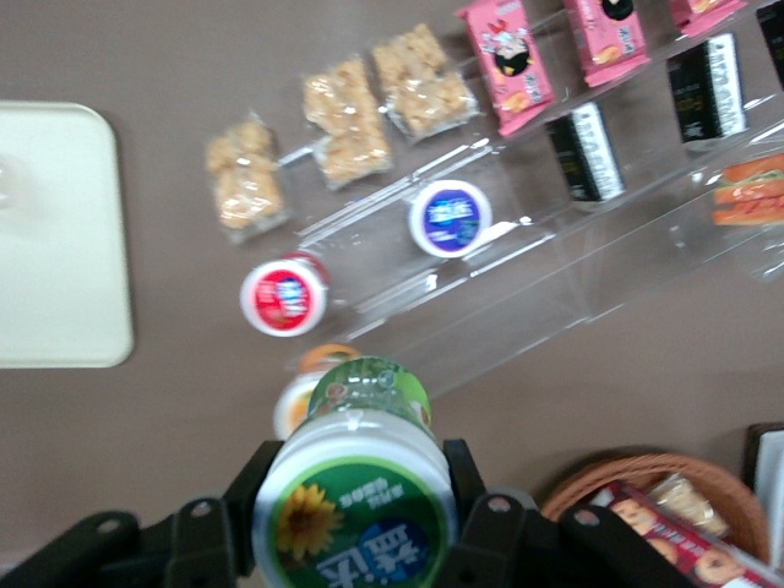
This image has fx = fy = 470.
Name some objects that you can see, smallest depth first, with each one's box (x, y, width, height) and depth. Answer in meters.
blue label white jar: [409, 180, 83, 78], 0.333 m
packaged sandwich: [713, 153, 71, 72], 0.337 m
pink snack package: [564, 0, 85, 87], 0.415 m
pink snack package: [457, 0, 97, 136], 0.420 m
white tray: [0, 102, 134, 266], 0.487 m
brown wicker basket: [541, 453, 228, 111], 0.523 m

